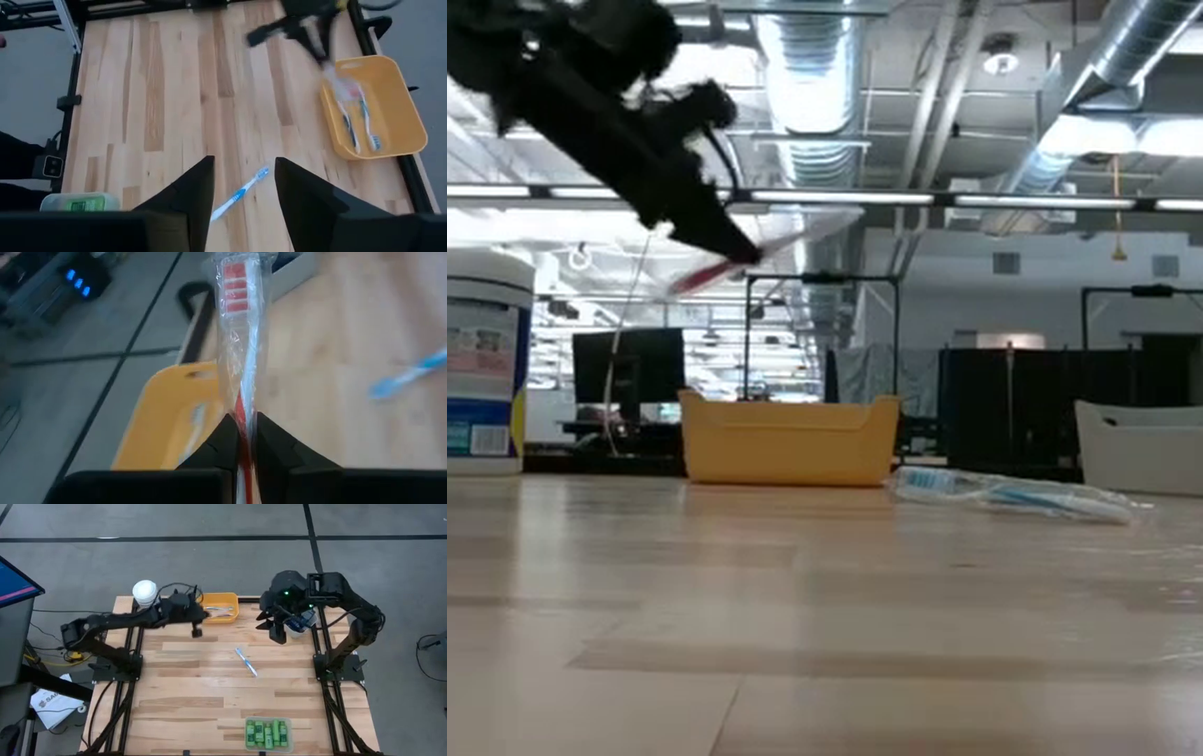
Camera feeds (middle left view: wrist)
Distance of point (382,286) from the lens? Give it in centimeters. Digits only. 36.0
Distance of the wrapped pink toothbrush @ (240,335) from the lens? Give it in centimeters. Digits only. 10.9
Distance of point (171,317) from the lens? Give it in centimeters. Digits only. 214.3
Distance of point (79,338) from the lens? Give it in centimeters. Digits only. 256.1
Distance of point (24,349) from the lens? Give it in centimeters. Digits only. 294.2
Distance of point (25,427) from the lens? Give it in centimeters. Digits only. 196.1
